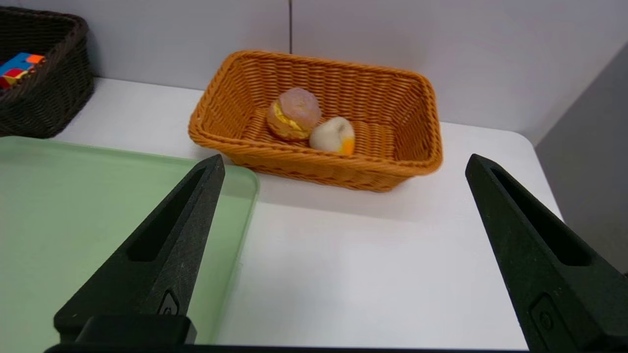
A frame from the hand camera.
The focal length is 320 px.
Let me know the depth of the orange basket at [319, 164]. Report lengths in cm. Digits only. 34.8
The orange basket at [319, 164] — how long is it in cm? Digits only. 29.5
